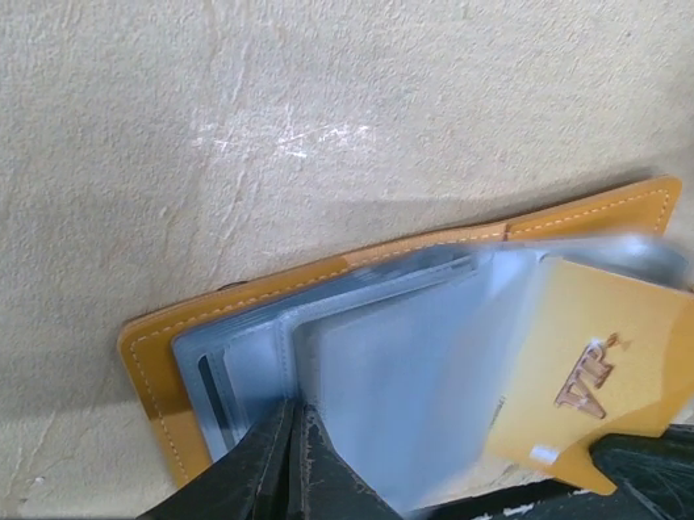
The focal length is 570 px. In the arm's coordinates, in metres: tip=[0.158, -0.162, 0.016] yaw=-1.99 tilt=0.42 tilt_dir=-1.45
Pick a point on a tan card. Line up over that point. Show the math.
Tan card: at (628, 340)
Spot straight below the gripper: (276, 379)
Gap right in the image ~ 0.095 m
Gap up in the image ~ 0.010 m
Image right, in the arm's axes = (cos(yaw), sin(yaw)) = (cos(-1.99), sin(-1.99)) = (-0.407, -0.913)
Image up, in the arm's axes = (-sin(yaw), cos(yaw)) = (0.913, -0.407)
Move = gap right * image right + gap up * image up = 0.095 * (-0.407, -0.913) + 0.010 * (0.913, -0.407) = (-0.030, -0.091) m
New position = tip + move = (0.158, -0.162) + (-0.030, -0.091) = (0.128, -0.253) m
Distance to move = sqrt((-0.030)**2 + (-0.091)**2) = 0.096 m
Lined up before moving (within 0.02 m)? 0.096 >= 0.02, so no
